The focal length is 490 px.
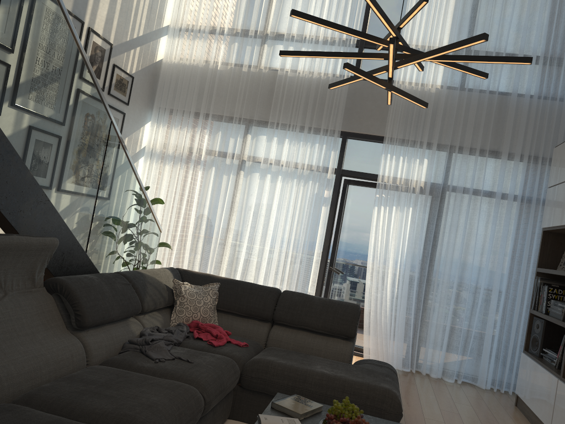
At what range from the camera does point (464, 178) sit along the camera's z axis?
16.9 feet

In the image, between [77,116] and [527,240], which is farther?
[527,240]

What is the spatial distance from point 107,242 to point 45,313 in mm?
1003

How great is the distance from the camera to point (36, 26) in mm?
2493

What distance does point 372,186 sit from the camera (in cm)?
573

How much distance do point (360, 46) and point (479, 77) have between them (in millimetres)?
3449

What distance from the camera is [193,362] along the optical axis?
2743 mm

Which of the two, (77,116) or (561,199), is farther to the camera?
(561,199)

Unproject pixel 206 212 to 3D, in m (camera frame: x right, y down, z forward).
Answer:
(-0.91, 0.00, 5.84)

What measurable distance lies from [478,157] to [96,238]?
397 cm

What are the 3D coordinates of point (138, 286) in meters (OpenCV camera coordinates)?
(-0.97, 0.50, 3.30)

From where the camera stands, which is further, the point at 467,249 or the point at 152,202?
the point at 152,202

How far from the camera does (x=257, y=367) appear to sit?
3.06 m

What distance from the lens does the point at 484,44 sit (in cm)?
520

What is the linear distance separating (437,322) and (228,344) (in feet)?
8.79

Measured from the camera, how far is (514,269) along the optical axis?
5.02 metres

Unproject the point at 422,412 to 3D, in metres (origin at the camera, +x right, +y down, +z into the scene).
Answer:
(1.12, 1.61, 3.92)

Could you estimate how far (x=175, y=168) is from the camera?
580 cm

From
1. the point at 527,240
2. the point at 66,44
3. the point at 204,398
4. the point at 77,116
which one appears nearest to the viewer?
the point at 204,398

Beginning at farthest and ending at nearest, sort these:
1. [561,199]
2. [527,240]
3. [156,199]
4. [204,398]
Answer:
1. [156,199]
2. [527,240]
3. [561,199]
4. [204,398]

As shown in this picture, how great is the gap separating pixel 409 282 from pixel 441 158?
4.47 feet

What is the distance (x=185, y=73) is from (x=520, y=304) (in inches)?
179

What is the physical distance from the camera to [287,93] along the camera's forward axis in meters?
5.60
